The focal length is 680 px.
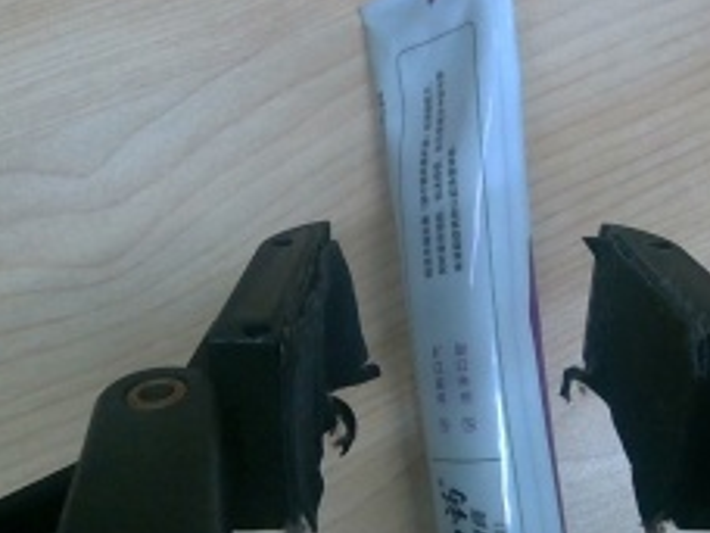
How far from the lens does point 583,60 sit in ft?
0.628

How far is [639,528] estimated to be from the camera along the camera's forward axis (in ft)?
0.582

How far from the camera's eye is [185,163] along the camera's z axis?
0.625 ft

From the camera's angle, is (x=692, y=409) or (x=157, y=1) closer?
(x=692, y=409)

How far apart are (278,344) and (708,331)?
1.87 inches

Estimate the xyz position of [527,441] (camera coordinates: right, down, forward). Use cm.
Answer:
(4.0, 4.0, 15.4)

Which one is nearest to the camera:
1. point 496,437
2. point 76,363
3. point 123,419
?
point 123,419

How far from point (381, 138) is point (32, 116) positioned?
9.7 cm

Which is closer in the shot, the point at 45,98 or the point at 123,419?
the point at 123,419

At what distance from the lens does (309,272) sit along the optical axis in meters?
0.097

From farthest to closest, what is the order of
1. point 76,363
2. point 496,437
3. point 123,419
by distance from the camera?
point 76,363
point 496,437
point 123,419

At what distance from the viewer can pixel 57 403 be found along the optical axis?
184 mm

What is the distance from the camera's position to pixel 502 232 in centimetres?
15.8

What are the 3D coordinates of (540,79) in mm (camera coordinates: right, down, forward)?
(54, -54, 191)

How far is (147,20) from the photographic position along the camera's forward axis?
0.195 meters

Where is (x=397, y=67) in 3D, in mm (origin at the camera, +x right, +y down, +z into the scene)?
(12, -54, 183)

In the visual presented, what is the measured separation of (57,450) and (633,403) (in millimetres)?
152

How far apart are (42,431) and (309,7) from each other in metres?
0.137

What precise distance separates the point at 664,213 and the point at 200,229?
131 millimetres

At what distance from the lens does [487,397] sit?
0.504ft

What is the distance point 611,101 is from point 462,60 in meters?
0.053

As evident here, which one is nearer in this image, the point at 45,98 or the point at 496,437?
the point at 496,437

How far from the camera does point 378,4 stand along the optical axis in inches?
7.47
